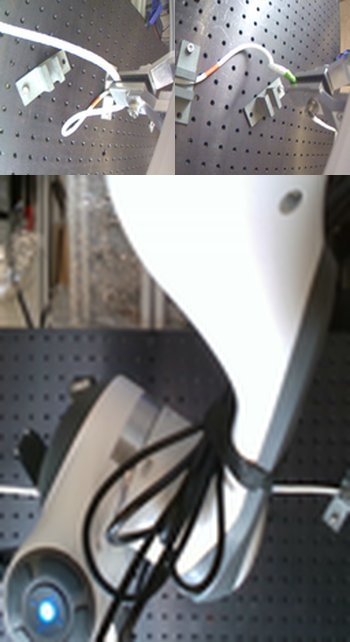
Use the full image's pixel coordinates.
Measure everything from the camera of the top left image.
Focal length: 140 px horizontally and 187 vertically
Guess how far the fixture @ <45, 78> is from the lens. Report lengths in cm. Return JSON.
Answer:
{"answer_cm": 18.7}
